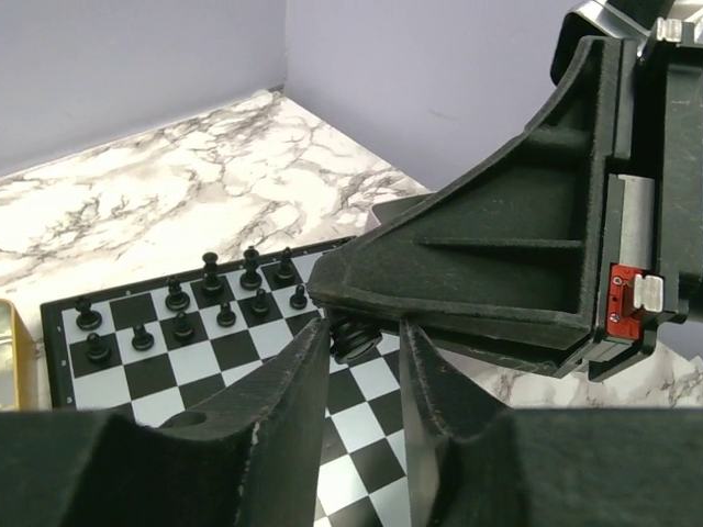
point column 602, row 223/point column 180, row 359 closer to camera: Point column 602, row 223
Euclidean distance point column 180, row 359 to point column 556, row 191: 0.32 m
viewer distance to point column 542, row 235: 0.14 m
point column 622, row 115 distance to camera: 0.13 m
